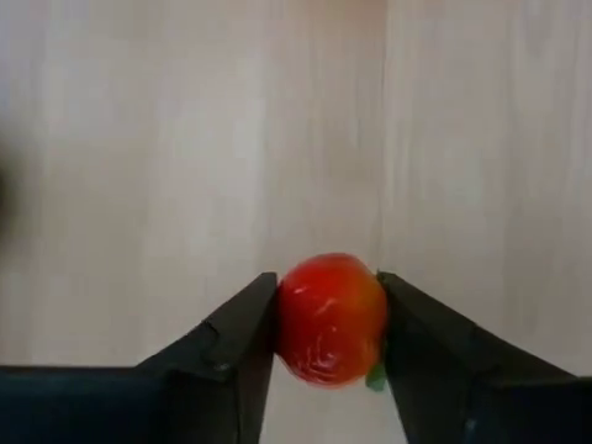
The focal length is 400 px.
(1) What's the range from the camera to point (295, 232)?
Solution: Close to 15.6 cm.
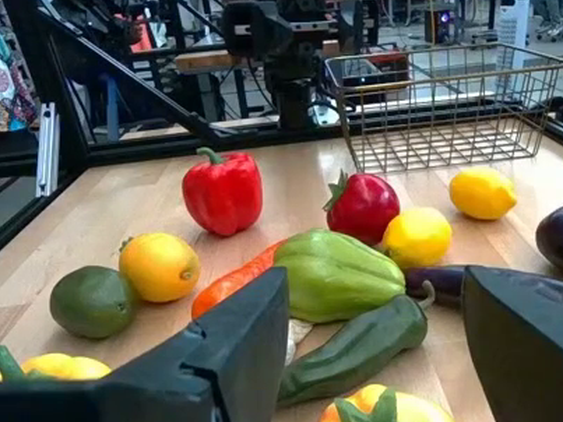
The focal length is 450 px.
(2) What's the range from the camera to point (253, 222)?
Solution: Close to 50.6 cm.
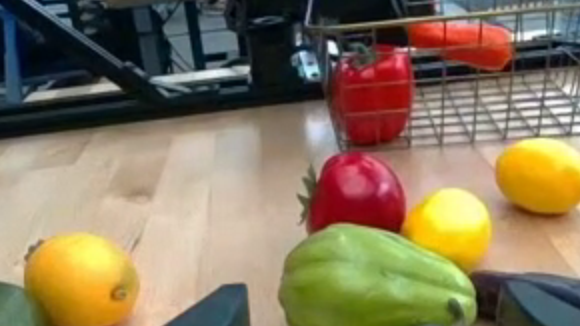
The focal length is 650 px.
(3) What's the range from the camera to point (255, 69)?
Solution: Close to 74.7 cm.
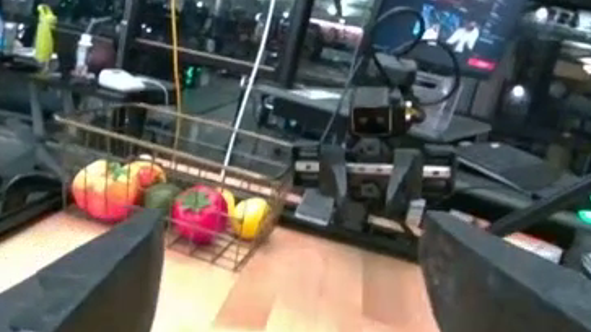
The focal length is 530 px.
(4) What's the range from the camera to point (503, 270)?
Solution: Close to 8.0 cm.
